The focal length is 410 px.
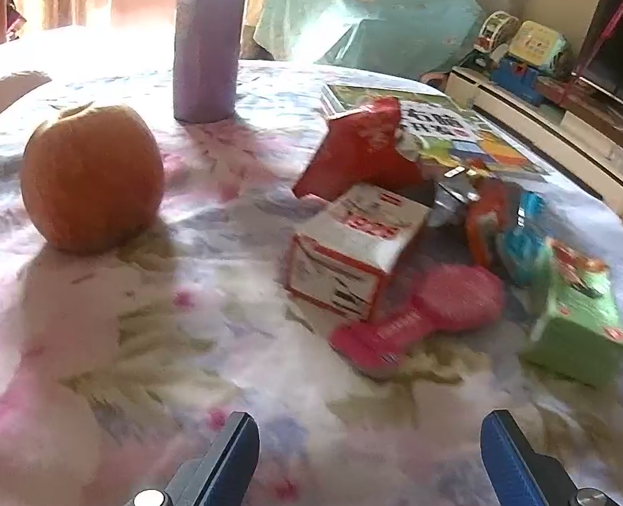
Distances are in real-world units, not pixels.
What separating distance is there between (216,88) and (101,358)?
0.251m

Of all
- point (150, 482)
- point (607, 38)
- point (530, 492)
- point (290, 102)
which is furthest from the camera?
point (607, 38)

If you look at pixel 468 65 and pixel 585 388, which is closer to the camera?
pixel 585 388

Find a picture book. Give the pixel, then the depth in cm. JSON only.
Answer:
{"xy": [451, 129], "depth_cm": 35.9}

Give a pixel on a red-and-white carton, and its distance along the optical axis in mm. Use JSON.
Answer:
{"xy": [354, 259], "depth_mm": 198}

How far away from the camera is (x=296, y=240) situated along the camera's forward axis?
21.2cm

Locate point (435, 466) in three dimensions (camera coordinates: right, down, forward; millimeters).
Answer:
(50, 88, 150)

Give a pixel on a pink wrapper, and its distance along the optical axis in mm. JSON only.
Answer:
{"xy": [425, 316], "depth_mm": 207}

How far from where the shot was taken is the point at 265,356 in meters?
0.184

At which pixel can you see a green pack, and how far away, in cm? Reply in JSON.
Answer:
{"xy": [578, 322], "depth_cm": 17.6}

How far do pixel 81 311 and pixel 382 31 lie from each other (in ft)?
5.166

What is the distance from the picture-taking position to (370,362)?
0.606ft

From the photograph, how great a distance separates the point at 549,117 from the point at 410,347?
140.5 cm

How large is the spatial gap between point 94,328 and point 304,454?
0.125 meters

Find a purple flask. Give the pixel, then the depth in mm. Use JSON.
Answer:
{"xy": [211, 19], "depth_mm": 284}

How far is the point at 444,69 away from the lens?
5.271 feet

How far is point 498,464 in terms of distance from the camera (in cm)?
8.8

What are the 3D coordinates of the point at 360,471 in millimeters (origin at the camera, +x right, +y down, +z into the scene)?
(18, 86, 146)

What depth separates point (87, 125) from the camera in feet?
0.668

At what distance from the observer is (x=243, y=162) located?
0.319 meters

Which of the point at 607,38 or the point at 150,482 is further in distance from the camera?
the point at 607,38

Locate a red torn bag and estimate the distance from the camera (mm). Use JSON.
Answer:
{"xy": [361, 149], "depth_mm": 258}

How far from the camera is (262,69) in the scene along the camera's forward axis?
0.517m
